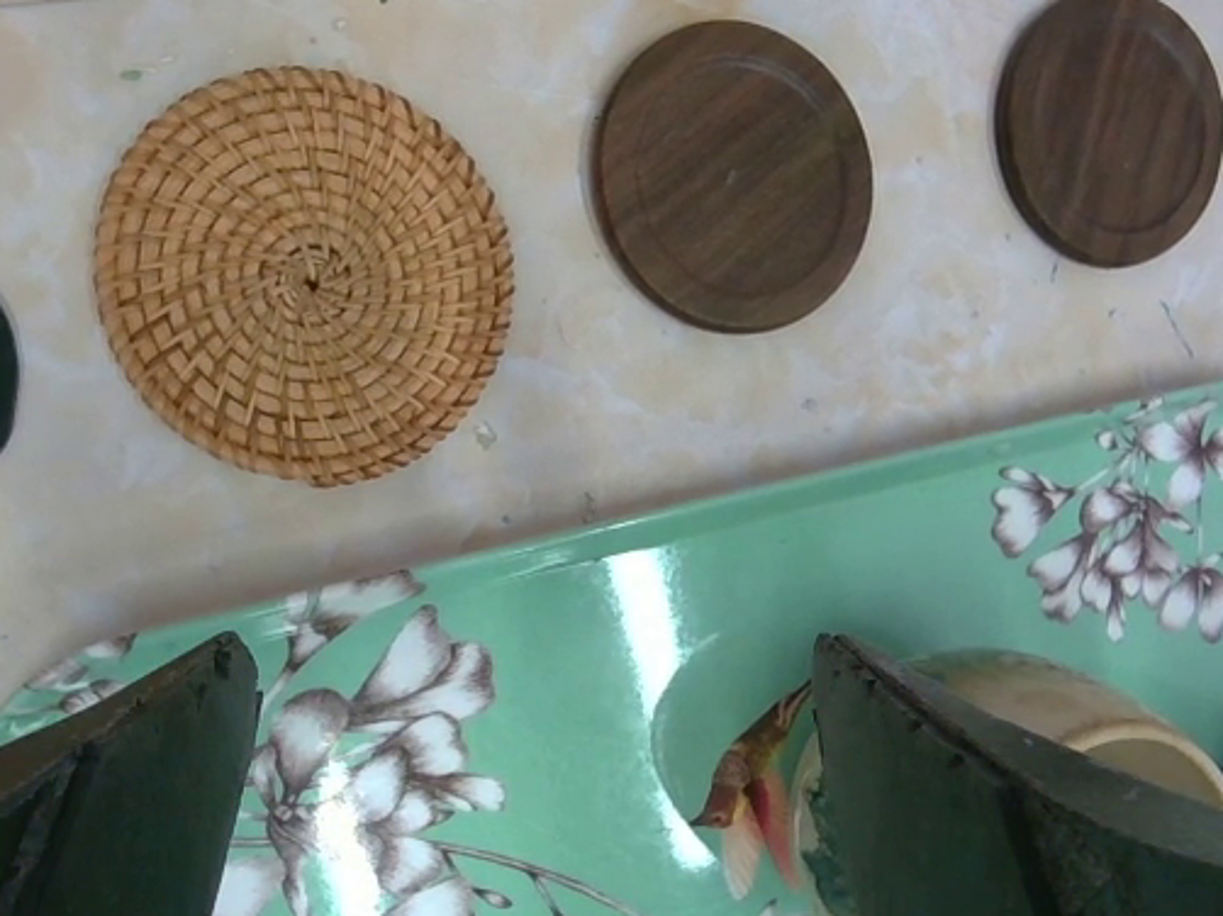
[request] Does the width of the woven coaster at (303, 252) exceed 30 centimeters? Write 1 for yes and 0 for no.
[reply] 0
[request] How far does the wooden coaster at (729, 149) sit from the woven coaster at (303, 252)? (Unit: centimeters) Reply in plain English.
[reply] Estimated: 12.7 centimeters.
